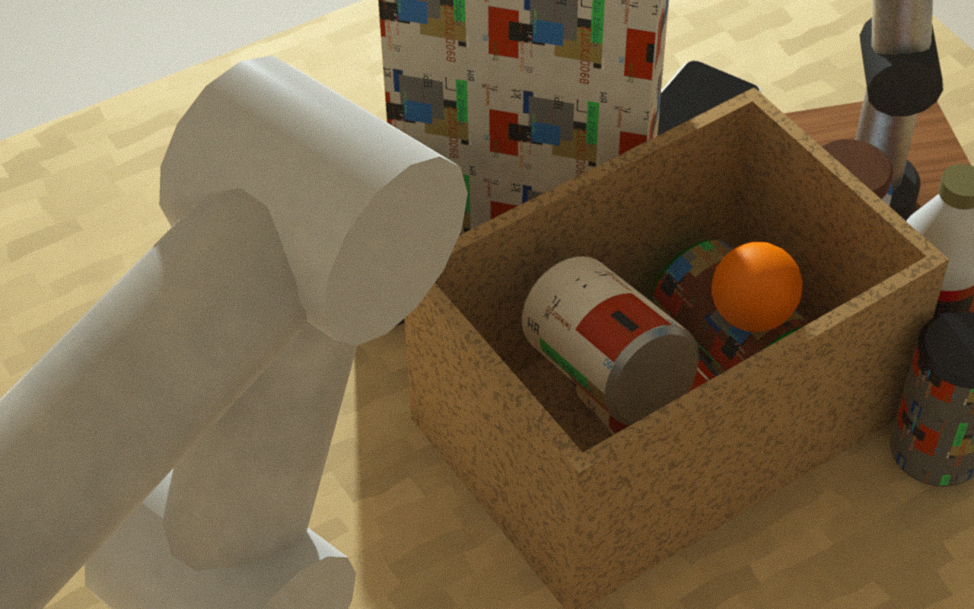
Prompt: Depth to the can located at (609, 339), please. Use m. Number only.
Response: 1.15

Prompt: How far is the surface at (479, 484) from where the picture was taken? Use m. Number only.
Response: 1.24

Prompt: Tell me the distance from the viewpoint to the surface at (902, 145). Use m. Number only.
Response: 1.36

